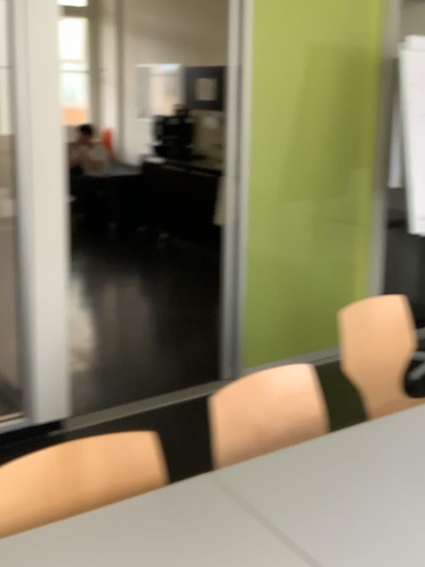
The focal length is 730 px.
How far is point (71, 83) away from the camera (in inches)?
126

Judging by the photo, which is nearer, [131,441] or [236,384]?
[131,441]

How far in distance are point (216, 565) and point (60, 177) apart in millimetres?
2283

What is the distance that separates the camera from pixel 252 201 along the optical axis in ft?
13.1

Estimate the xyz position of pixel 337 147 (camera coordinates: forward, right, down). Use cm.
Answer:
(421, 74, -80)

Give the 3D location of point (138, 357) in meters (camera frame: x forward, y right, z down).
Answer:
(4.50, -0.45, 0.44)

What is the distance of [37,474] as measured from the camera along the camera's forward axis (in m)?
1.68

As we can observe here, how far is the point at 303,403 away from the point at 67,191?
5.65 ft

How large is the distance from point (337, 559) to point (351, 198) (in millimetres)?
3154

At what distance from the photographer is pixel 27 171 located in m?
3.69

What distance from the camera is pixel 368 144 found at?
431 centimetres

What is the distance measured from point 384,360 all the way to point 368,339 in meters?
0.11

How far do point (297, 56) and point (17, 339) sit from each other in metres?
2.17

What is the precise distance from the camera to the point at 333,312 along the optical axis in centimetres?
449

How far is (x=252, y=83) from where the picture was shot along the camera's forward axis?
3.80 meters

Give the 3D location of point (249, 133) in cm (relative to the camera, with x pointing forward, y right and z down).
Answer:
(388, 20, -81)

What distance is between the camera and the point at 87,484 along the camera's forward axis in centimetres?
174

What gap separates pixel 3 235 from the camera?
4316 millimetres

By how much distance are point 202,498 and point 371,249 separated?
3.12 metres
